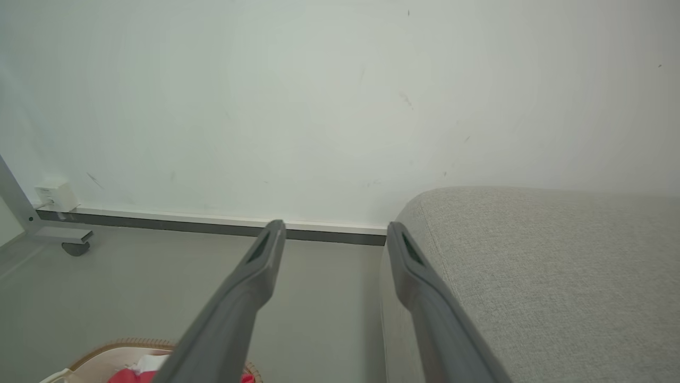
1. what's the real distance the surface at [271, 121] to the surface at [328, 99]
152 millimeters
2. For this image, determine the depth of the surface at [555, 199].
367 millimeters
3. How much farther from the viewer is the surface at [104, 226] than the surface at [271, 121]?
217 millimeters
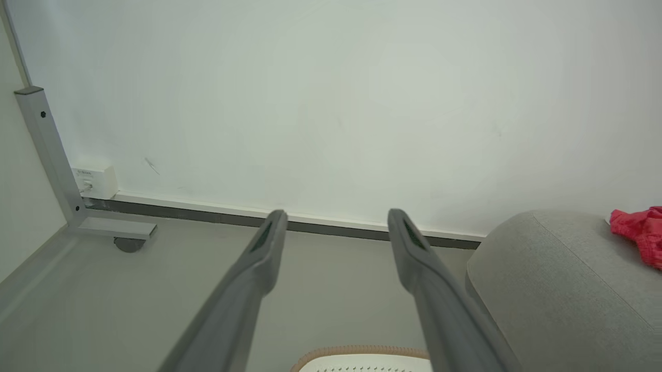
4. what's the real distance the surface at [82, 242] to the surface at [425, 109]
952 millimeters
5. For this image, determine the depth of the surface at [281, 311].
593 millimeters
6. How much farther from the viewer is the surface at [394, 143] than the surface at [492, 289]?
115 millimeters
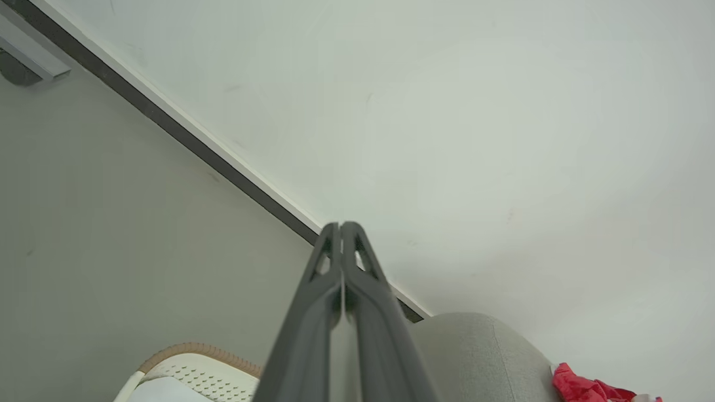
7. what's the real distance the surface at [576, 367] to the surface at [681, 275]
475 millimeters
8. For this image, determine the depth of the surface at [294, 182].
759 millimeters
9. How much farther from the viewer is the surface at [681, 275] than the surface at [647, 12]?
322 millimeters
